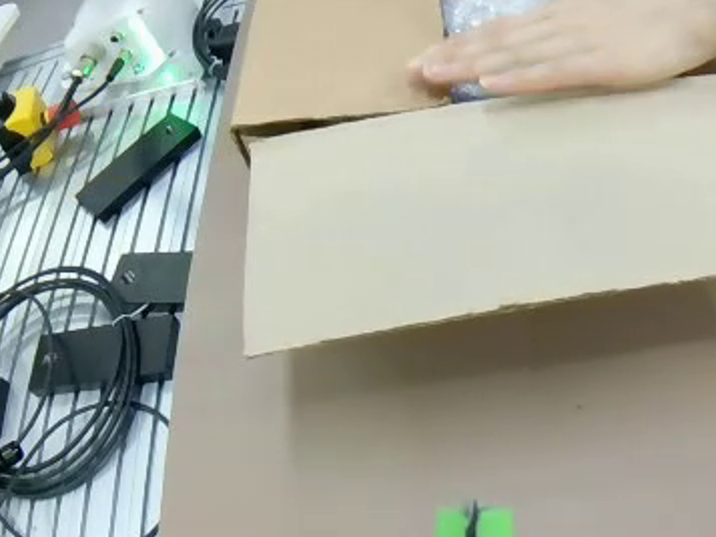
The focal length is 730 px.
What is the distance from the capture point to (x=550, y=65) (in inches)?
13.51

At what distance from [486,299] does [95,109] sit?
2.442 ft

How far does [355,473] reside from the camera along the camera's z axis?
360 mm

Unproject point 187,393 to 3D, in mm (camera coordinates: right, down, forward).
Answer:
(-103, 73, 417)

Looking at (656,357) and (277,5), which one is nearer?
(656,357)

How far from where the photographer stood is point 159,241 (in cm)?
71.8

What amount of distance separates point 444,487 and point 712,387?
15.4 cm

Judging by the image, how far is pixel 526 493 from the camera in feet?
1.092

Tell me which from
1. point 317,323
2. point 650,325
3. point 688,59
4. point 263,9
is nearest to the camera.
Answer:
point 317,323

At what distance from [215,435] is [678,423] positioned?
254mm

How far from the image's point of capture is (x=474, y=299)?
29.3 cm

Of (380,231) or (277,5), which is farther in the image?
(277,5)

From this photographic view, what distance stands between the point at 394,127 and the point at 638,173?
0.126 metres

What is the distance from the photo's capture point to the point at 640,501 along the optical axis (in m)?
0.316

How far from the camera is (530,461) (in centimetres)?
34.2

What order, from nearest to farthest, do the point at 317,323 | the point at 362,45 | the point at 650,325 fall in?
the point at 317,323 < the point at 650,325 < the point at 362,45

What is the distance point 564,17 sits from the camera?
0.353 metres

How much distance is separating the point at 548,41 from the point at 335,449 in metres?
0.242

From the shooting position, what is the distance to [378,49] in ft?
1.339

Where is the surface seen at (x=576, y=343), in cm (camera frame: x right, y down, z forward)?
(12.0, 4.0, 37.7)

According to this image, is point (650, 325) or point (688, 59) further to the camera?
point (650, 325)

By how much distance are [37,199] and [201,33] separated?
288mm

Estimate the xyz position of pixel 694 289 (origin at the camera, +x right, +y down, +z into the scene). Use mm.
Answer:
(193, 9, 380)
